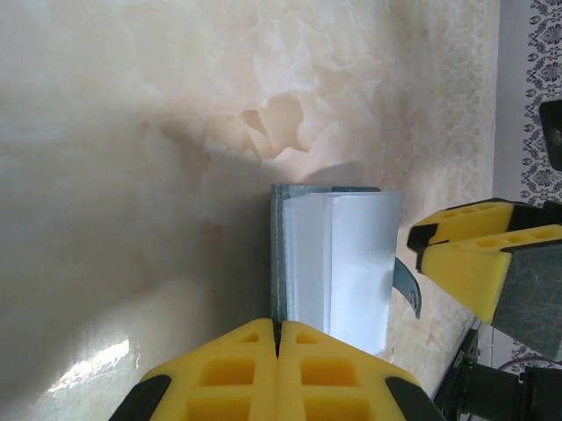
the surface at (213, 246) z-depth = 0.125 metres
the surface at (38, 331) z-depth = 0.084 metres
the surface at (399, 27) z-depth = 0.245 metres
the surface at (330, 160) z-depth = 0.184 metres
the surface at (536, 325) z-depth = 0.153 metres
